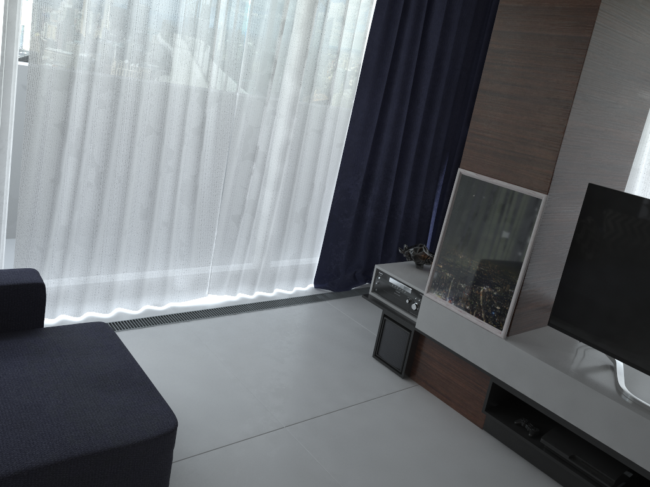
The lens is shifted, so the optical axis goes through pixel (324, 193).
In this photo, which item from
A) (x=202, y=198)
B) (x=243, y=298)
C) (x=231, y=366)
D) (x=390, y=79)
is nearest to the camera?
(x=231, y=366)

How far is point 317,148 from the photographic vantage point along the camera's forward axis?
3757 mm

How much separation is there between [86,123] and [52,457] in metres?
1.66

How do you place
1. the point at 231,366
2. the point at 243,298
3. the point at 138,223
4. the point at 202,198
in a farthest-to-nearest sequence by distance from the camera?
the point at 243,298
the point at 202,198
the point at 138,223
the point at 231,366

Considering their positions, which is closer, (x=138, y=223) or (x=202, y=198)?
(x=138, y=223)

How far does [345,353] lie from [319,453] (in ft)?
3.02

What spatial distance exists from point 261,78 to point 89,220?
1.27 metres

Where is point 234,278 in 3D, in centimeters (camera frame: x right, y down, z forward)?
(-59, 55, 368)

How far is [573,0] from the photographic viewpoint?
7.96 ft

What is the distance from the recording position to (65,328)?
2.38 m

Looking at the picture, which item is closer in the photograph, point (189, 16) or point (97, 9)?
point (97, 9)

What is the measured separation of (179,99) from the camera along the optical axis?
3113 mm

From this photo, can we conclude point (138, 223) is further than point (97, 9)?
Yes

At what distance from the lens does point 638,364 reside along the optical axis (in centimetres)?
235

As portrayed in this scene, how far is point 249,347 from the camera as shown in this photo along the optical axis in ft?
10.2

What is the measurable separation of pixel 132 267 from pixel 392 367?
1.59 m

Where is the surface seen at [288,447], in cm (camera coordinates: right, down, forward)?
(-15, 107, 236)

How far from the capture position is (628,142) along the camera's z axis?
2874 millimetres

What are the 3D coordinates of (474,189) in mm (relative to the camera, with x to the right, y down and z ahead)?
(745, -18, 2795)

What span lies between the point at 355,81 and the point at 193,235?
4.91 feet

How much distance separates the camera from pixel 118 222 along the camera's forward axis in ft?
10.1

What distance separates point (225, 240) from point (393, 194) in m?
1.48

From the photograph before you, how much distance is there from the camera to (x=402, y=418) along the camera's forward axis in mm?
2727
